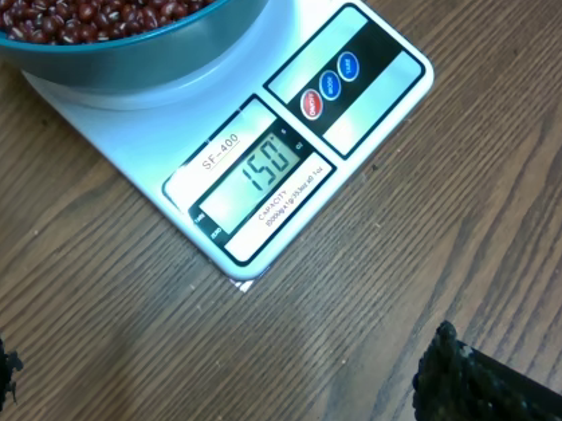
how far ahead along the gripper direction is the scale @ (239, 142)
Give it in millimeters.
135mm ahead.
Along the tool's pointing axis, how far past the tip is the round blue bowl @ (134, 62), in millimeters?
90mm ahead.
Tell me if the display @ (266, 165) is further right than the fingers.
Yes.
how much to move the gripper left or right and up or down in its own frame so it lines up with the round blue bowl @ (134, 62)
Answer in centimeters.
You'd move 3.0cm left and 4.9cm up.
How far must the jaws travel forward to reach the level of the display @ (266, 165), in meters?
Still 0.128m.
